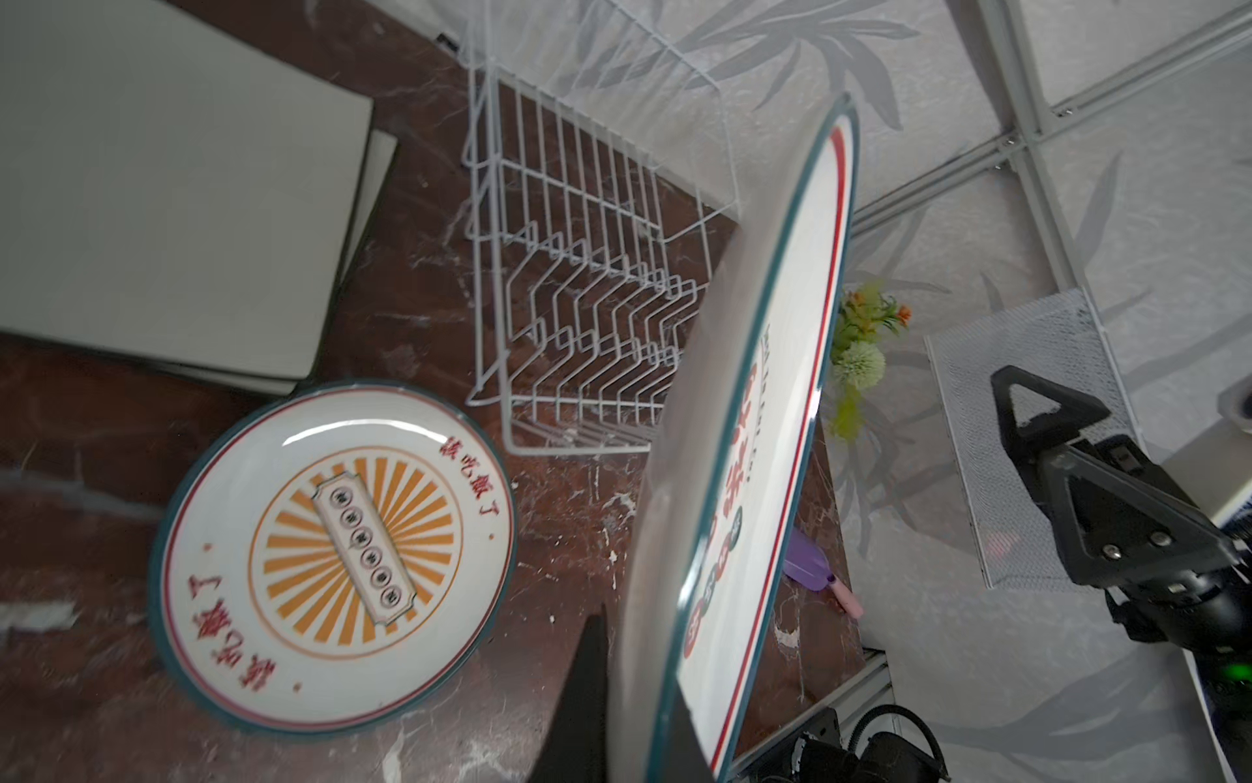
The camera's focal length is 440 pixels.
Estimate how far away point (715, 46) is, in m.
0.529
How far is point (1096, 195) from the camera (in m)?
0.629
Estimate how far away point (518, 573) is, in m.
0.378
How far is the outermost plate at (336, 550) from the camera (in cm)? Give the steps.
True size ≈ 19.7 cm
Edges: (217, 442), (449, 675)
Size in pixels = sqrt((449 - 217)^2 + (675 - 442)^2) = 329 px
Depth = focal length * true size / size in pixels = 440 * 19.7 / 329 = 26.3 cm
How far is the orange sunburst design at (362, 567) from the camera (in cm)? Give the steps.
True size ≈ 12.5 cm
Edges: (310, 465), (400, 639)
Size in pixels = sqrt((400 - 310)^2 + (639 - 465)^2) = 196 px
Depth = focal length * true size / size in pixels = 440 * 12.5 / 196 = 28.1 cm
